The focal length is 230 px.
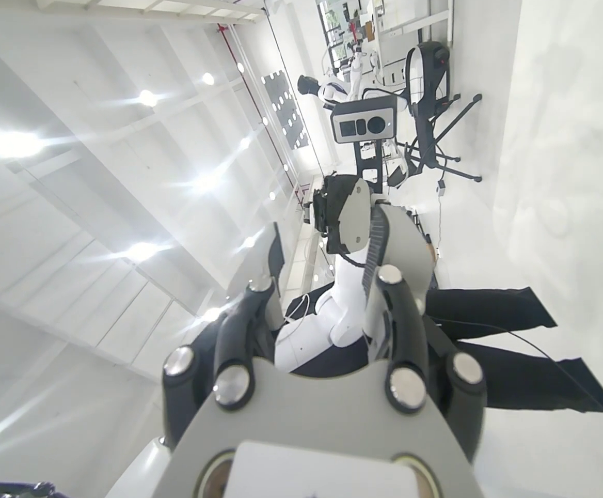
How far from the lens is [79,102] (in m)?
3.350

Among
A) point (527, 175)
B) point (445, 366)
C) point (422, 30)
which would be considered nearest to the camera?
point (445, 366)

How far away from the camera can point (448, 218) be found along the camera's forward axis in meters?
2.930

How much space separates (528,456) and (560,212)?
2.226m

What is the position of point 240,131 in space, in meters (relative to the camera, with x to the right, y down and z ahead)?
(-1.605, -3.168, 5.960)

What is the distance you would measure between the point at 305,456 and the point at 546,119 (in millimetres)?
349

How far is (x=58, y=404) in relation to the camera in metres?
3.311

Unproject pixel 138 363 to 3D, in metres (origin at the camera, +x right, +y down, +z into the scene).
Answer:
(-2.566, 1.778, 4.199)

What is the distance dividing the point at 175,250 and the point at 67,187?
1693 millimetres

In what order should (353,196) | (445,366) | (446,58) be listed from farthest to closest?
(446,58)
(353,196)
(445,366)

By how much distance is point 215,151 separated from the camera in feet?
17.280

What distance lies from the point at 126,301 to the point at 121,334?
0.483 meters

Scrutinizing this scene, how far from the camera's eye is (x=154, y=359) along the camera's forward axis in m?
4.394

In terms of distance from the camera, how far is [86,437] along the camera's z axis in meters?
3.508

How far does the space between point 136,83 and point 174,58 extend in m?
1.159

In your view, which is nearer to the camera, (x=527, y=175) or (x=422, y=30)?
(x=527, y=175)

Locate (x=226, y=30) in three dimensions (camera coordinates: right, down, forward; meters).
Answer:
(-2.045, -6.022, 5.854)

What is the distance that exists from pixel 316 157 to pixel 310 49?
2899 mm

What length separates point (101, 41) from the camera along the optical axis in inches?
138.84

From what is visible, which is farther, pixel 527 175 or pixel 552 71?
pixel 527 175

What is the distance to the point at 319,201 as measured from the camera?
0.557ft

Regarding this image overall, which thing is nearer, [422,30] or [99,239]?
[422,30]

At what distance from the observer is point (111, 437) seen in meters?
3.731
